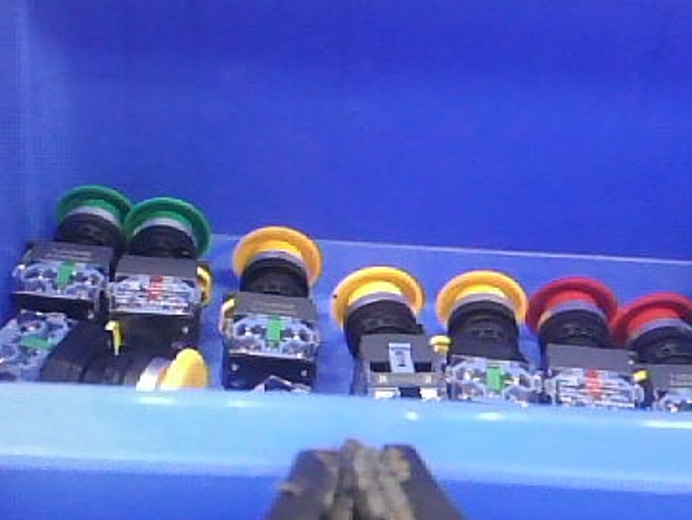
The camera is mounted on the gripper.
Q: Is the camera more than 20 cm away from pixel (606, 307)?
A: yes
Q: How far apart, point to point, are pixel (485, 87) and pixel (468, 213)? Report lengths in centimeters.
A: 6.5 cm
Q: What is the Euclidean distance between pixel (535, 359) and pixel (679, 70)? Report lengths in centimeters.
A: 14.9 cm
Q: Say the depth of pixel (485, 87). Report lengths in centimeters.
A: 43.5 cm
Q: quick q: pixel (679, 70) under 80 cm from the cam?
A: yes
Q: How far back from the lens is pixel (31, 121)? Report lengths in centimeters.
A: 39.9 cm
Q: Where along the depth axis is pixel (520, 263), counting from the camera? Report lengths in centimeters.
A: 47.1 cm
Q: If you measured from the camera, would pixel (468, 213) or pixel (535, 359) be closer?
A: pixel (535, 359)
